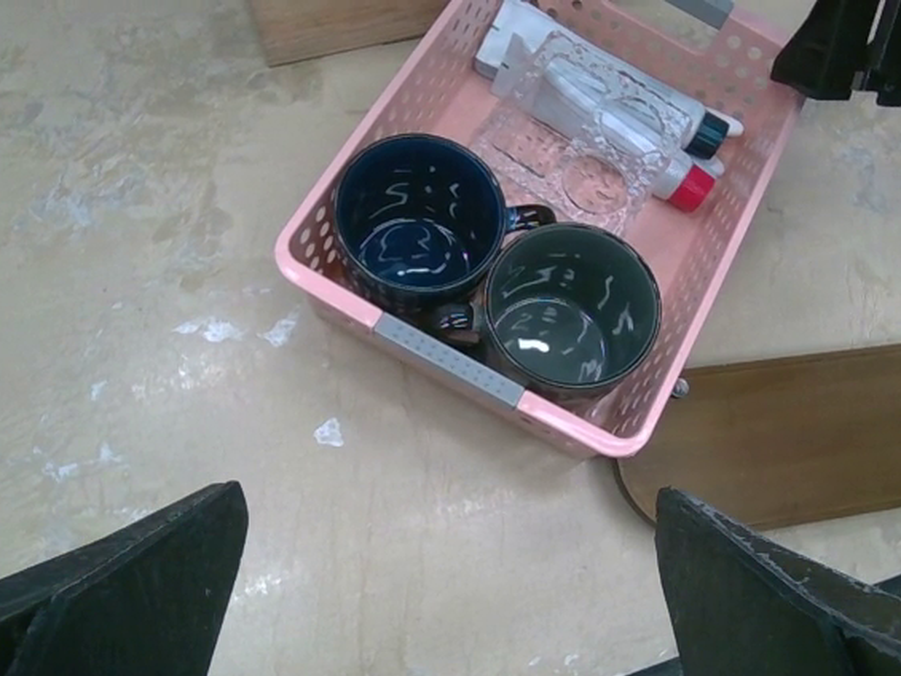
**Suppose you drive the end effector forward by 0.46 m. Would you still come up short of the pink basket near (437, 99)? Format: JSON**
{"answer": false}

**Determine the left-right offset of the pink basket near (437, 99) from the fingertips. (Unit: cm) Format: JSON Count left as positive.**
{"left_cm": 2.2}

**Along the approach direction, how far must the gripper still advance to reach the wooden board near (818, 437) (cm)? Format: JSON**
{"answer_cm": 17.4}

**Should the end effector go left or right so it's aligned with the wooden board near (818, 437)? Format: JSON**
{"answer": "right"}

